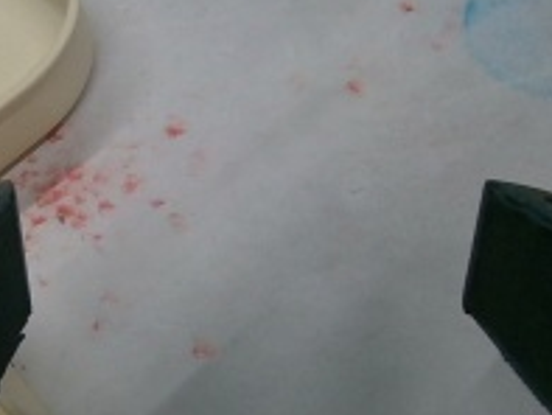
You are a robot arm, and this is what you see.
Query: What's the range from the camera to the point at <85, 93> (metres)? Return JSON.
Result: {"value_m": 0.164}
Query: What's the as-the-crow-flies distance from the point at <43, 349> to the point at <376, 63> (metres)? Return JSON.
Result: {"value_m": 0.106}
Query: Camera distance of the point at <376, 63> (metres)? Return JSON.
Result: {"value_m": 0.159}
Query: Range to the point at <418, 354> (metres)? Return JSON.
Result: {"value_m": 0.120}
Query: From this vantage point, how far off is the point at <396, 374> (metres)? Return JSON.
Result: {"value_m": 0.118}
Query: camera distance: the point at <43, 349> less than the point at <138, 116>? Return JSON.
Result: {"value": true}
